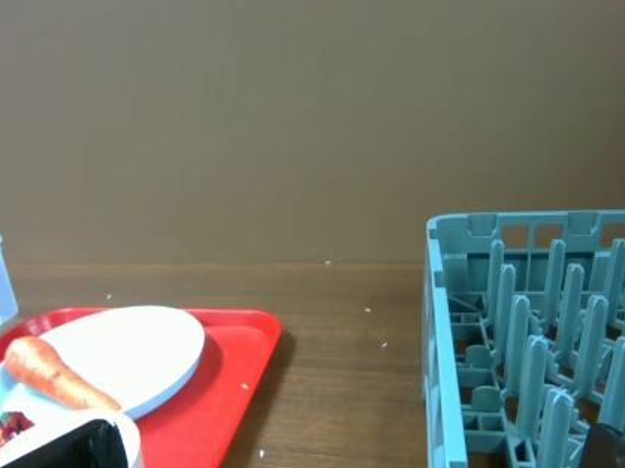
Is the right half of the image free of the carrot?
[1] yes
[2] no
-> [1] yes
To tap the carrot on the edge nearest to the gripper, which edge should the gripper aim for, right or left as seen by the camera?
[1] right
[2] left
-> [1] right
